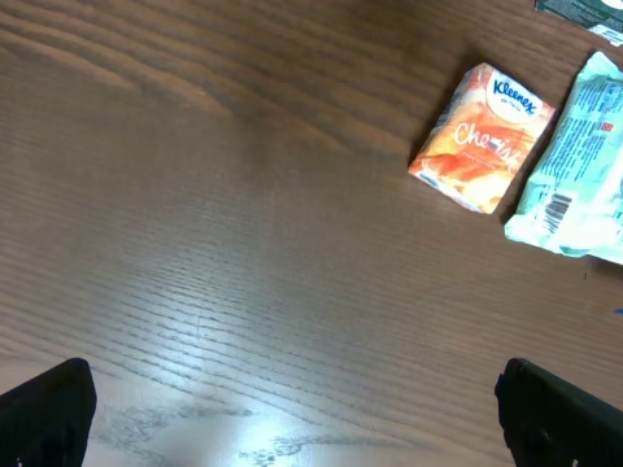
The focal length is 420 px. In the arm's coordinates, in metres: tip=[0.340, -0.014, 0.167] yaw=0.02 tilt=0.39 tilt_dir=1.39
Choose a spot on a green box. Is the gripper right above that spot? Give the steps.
Green box: at (619, 20)
Spot straight below the gripper: (268, 267)
Error right in the picture ≈ 0.209 m
Error up in the picture ≈ 0.152 m
Picture right, in the arm's axes = (cos(yaw), sin(yaw)) = (cos(0.02), sin(0.02)) = (1.000, 0.020)
Picture up, in the arm's axes = (-sin(yaw), cos(yaw)) = (-0.020, 1.000)
Move = error right × picture right + error up × picture up = 0.209 × (1.000, 0.020) + 0.152 × (-0.020, 1.000) = (0.206, 0.156) m
Target = tip + move = (0.340, -0.014) + (0.206, 0.156) = (0.546, 0.142) m
Length of the move = √(0.206² + 0.156²) = 0.258 m
Lined up (within 0.02 m)? 0.258 ≥ 0.02, so no
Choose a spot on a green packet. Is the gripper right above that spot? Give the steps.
Green packet: at (596, 180)
Spot straight below the gripper: (268, 267)
Error right in the picture ≈ 0.186 m
Error up in the picture ≈ 0.055 m
Picture right, in the arm's axes = (cos(yaw), sin(yaw)) = (cos(0.02), sin(0.02)) = (1.000, 0.020)
Picture up, in the arm's axes = (-sin(yaw), cos(yaw)) = (-0.020, 1.000)
Move = error right × picture right + error up × picture up = 0.186 × (1.000, 0.020) + 0.055 × (-0.020, 1.000) = (0.185, 0.059) m
Target = tip + move = (0.340, -0.014) + (0.185, 0.059) = (0.525, 0.045) m
Length of the move = √(0.185² + 0.059²) = 0.194 m
Lined up (within 0.02 m)? 0.194 ≥ 0.02, so no
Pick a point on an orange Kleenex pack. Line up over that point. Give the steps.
Orange Kleenex pack: at (495, 117)
Spot straight below the gripper: (268, 267)
Error right in the picture ≈ 0.128 m
Error up in the picture ≈ 0.090 m
Picture right, in the arm's axes = (cos(yaw), sin(yaw)) = (cos(0.02), sin(0.02)) = (1.000, 0.020)
Picture up, in the arm's axes = (-sin(yaw), cos(yaw)) = (-0.020, 1.000)
Move = error right × picture right + error up × picture up = 0.128 × (1.000, 0.020) + 0.090 × (-0.020, 1.000) = (0.126, 0.093) m
Target = tip + move = (0.340, -0.014) + (0.126, 0.093) = (0.466, 0.079) m
Length of the move = √(0.126² + 0.093²) = 0.157 m
Already lined up (within 0.02 m)? 0.157 ≥ 0.02, so no
